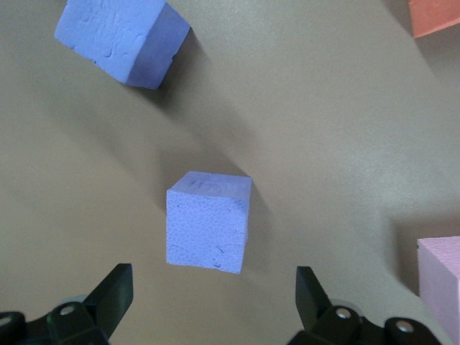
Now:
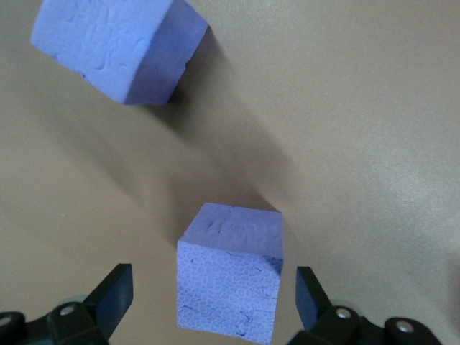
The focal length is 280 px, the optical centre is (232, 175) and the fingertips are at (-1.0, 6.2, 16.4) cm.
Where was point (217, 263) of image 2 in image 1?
[197, 207]
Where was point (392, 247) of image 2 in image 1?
[339, 203]
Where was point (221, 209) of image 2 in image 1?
[201, 175]
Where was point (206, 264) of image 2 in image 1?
[189, 207]
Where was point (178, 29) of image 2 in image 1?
[167, 29]
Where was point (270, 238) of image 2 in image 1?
[239, 190]
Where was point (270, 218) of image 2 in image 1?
[241, 180]
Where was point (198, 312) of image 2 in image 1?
[183, 249]
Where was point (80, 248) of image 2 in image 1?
[81, 218]
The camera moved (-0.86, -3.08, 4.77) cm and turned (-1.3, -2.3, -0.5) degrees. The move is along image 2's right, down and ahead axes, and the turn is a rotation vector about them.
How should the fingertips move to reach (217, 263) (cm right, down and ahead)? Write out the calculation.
Match in image 1: (197, 207)
Lens distortion: small
Without the rotation = (197, 207) rotated by (1.3, 2.3, 0.5) degrees = (208, 200)
Parallax in y = 200 - 263 = -63 px
Pixels from centre = 200 - 175 = 25 px
Depth = (focal length · move down - pixels from centre · move ahead) / parallax = (280 · (-3.08) - 25 · 4.77) / (-63) = (-862.4 - 119.25) / (-63) = -981.65 / (-63) = 15.6 cm
Right of the camera = (x - centre x) · depth / focal length = (217 - 232) · 15.6 / 280 = -0.8 cm
Down from the camera = (y - centre y) · depth / focal length = (263 - 175) · 15.6 / 280 = 4.9 cm
From the fingertips = (right, down, depth) - fingertips = (-0.8, 4.9, 15.6) - (-1.0, 6.2, 16.4) = (0.2, -1.3, -0.8) cm
Would closing now pinch that exact spot? maybe
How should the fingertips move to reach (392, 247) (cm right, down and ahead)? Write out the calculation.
Match in image 1: (339, 203)
Lens distortion: small
Without the rotation = (339, 203) rotated by (1.3, 2.3, 0.5) degrees = (352, 198)
Parallax in y = 198 - 247 = -49 px
Pixels from centre = 198 - 175 = 23 px
Depth = (focal length · move down - pixels from centre · move ahead) / parallax = (280 · (-3.08) - 23 · 4.77) / (-49) = (-862.4 - 109.71) / (-49) = -972.11 / (-49) = 19.8 cm
Right of the camera ≈ 11.5 cm
Down from the camera ≈ 5.2 cm
From the fingertips = (right, down, depth) - fingertips = (11.5, 5.2, 19.8) - (-1.0, 6.2, 16.4) = (12.5, -1.0, 3.4) cm
Would closing now pinch that exact spot? no
